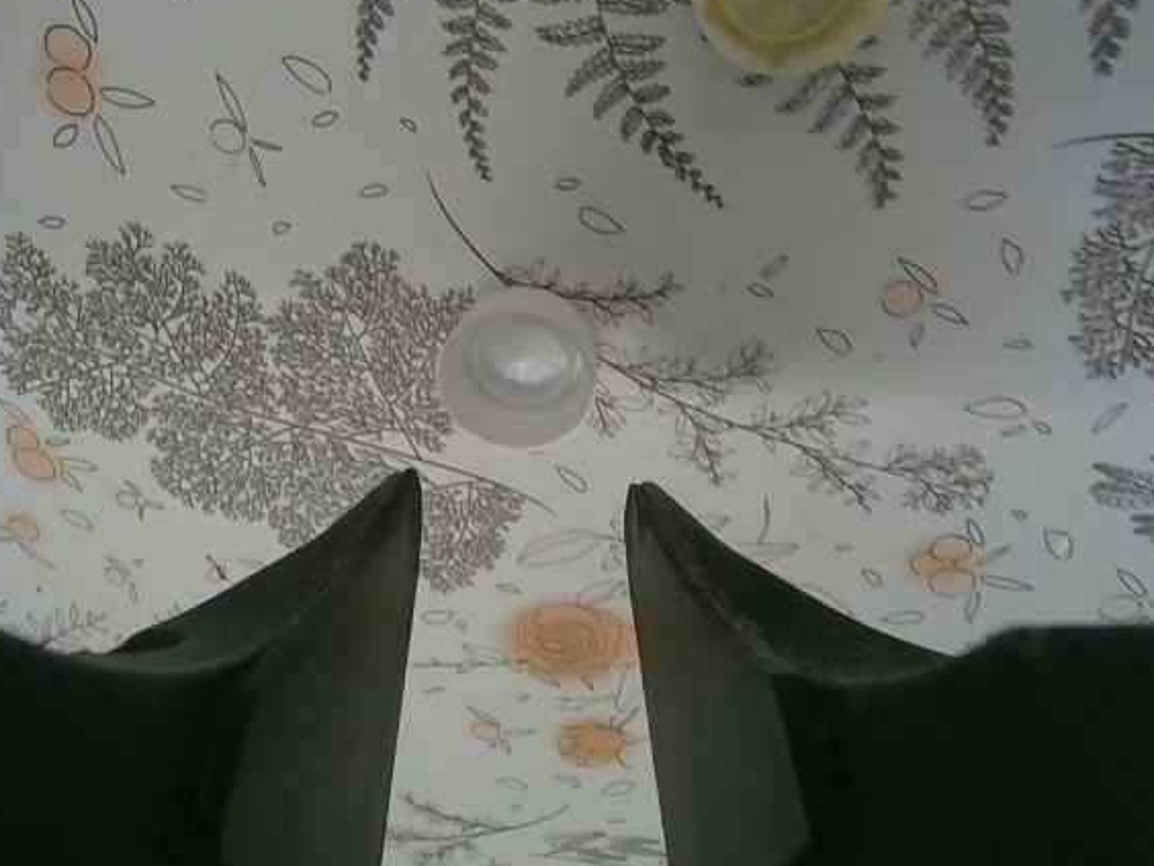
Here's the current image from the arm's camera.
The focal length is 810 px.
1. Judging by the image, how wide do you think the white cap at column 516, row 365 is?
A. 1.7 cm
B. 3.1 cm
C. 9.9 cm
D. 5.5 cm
B. 3.1 cm
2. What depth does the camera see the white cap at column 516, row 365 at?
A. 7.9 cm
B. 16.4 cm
B. 16.4 cm
